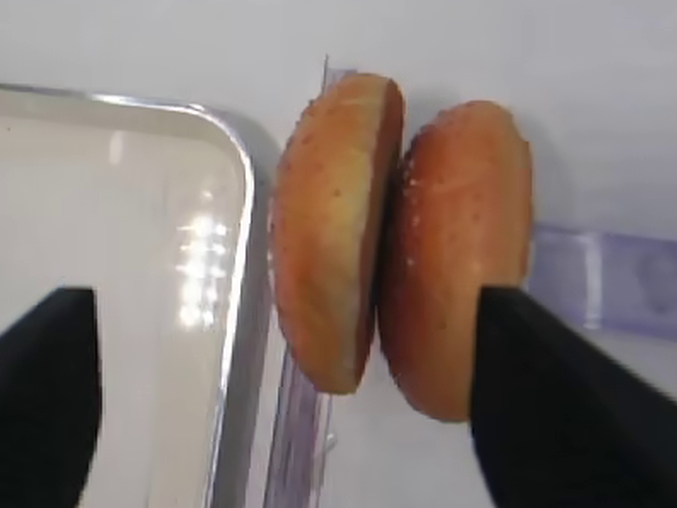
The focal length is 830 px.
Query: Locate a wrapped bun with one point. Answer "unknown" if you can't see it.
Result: unknown
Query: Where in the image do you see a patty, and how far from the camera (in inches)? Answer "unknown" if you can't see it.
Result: unknown
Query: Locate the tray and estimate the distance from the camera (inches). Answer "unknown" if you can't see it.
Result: <224, 299>, 12 inches
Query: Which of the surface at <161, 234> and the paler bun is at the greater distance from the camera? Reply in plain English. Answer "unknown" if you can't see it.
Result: The surface at <161, 234>, by depth.
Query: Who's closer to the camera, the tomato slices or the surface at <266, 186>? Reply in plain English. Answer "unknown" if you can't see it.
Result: unknown
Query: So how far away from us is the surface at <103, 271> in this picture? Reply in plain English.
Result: 12 inches or so.
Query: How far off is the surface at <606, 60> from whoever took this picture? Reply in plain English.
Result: That's 12 inches.
